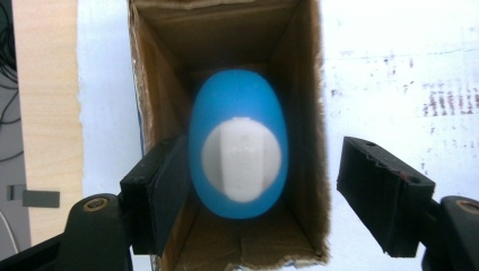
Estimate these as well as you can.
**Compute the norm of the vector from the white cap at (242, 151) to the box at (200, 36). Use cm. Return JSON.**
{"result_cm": 11.9}

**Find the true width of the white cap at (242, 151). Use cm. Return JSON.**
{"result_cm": 3.2}

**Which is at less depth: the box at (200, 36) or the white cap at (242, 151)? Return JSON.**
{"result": "white cap"}

